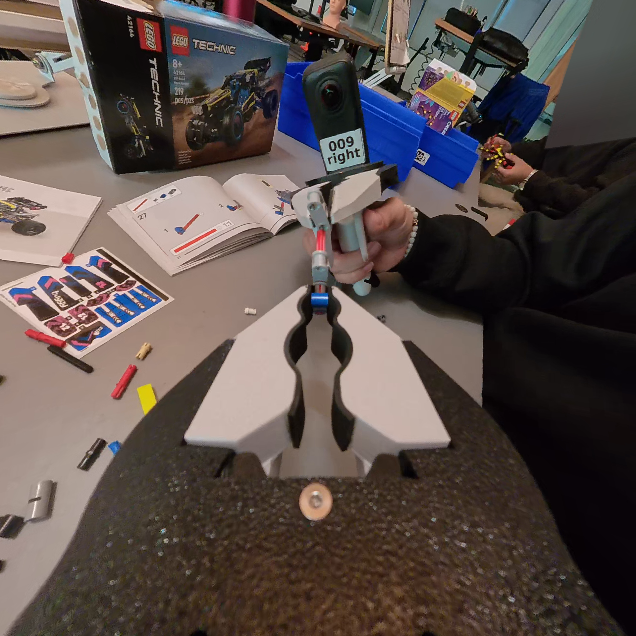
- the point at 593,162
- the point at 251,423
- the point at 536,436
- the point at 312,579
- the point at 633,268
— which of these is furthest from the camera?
the point at 593,162

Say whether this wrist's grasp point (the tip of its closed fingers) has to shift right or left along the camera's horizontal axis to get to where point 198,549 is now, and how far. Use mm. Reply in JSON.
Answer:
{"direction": "left", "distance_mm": 20}

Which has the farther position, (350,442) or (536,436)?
(536,436)

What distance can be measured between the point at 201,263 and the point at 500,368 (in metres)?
0.333

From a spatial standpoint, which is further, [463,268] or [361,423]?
[463,268]

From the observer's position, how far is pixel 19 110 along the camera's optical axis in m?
0.313

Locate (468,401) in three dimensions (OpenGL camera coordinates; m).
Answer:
(0.042, -0.023, -0.074)

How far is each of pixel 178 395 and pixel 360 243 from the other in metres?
0.153

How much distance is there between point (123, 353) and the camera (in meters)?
0.194

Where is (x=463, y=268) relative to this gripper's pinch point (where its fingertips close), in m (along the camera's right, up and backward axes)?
(0.179, 0.047, -0.175)

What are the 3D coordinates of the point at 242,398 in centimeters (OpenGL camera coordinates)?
(-2.1, -2.3, -7.5)

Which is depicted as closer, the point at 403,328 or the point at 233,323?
the point at 233,323

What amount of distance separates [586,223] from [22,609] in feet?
1.688

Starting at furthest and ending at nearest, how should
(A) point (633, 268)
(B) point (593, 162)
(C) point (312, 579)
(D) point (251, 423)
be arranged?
(B) point (593, 162) > (A) point (633, 268) > (D) point (251, 423) > (C) point (312, 579)

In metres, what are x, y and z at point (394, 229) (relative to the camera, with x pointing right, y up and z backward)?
(0.073, 0.084, -0.253)

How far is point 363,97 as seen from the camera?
0.621 meters

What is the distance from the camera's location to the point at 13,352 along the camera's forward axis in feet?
0.565

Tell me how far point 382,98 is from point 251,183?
466 millimetres

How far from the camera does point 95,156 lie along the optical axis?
31.5 centimetres

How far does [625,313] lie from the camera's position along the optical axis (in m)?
0.231

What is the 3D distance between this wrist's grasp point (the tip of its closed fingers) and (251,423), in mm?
96

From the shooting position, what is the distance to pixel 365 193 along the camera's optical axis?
0.542ft

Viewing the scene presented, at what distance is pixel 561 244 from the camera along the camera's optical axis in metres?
0.308

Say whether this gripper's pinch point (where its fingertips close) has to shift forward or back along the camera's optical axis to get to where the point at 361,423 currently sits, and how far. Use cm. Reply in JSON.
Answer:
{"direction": "back", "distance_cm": 8.4}

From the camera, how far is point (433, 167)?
77.1 centimetres

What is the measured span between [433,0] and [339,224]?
22.499 feet

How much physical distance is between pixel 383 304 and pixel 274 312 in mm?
233
